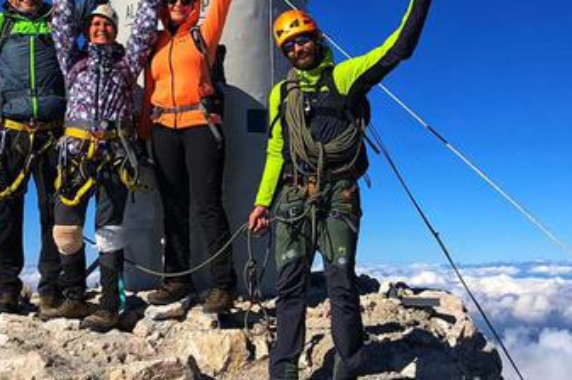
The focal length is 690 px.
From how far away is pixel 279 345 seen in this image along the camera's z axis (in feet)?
19.9

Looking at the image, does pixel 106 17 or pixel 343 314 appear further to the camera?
pixel 106 17

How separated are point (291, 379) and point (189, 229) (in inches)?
102

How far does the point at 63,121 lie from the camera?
7.58 m

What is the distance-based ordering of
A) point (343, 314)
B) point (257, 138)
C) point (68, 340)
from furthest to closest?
1. point (257, 138)
2. point (68, 340)
3. point (343, 314)

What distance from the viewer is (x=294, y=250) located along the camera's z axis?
19.9 feet

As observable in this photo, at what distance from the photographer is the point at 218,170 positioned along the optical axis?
7675mm

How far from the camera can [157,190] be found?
8.29 metres

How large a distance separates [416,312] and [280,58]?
381cm

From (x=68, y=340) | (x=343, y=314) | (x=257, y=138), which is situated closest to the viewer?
(x=343, y=314)

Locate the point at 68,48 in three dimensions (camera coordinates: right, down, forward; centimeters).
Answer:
(-237, -155, 740)

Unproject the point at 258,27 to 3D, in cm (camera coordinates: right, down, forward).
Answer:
(-36, -214, 900)

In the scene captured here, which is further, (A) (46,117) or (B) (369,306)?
(B) (369,306)

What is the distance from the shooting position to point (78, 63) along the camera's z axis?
721 centimetres

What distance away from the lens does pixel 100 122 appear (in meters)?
7.07

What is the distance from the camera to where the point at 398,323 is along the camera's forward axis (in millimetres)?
8470

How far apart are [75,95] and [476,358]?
6250mm

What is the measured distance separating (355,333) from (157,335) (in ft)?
7.62

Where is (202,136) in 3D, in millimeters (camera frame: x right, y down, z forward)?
(-912, -589, 7516)

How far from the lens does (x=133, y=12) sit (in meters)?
8.89

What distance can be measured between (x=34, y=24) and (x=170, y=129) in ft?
6.40

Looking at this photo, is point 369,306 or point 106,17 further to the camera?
point 369,306

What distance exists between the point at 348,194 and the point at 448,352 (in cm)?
275
